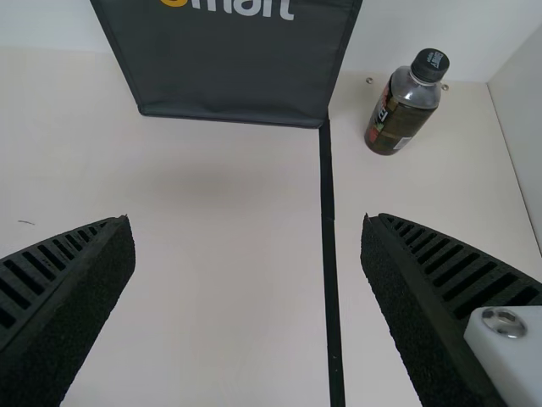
**Question:** To stop the black strip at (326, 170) from being pushed sideways into the black cap at (429, 65), which side of the black strip should a stopper go on, right or left, as the camera sees it?
**Answer:** right

**Question:** If the bottle at (411, 95) were set centered on the black cap at (429, 65), would some of the black cap at (429, 65) still show around it when seen from above?
**Answer:** no

**Question:** Suppose a calibration error shifted a marker from the black cap at (429, 65) to the black strip. In which direction is the shift, right or left?
**Answer:** left

**Question:** Suppose the black cap at (429, 65) gets the label 'larger item' and the bottle at (411, 95) gets 'smaller item'. Is that labeling mistaken?
**Answer:** yes

